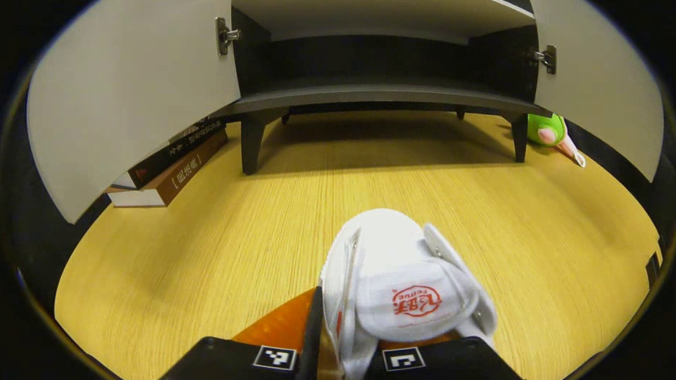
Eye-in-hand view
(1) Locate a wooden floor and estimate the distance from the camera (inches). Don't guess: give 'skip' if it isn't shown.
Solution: (x=194, y=249), 8 inches
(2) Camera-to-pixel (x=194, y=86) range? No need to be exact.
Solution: 7 inches
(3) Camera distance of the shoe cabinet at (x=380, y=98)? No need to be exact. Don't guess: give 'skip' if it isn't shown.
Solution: 9 inches
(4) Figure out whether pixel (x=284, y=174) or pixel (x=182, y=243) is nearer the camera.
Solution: Pixel (x=182, y=243)
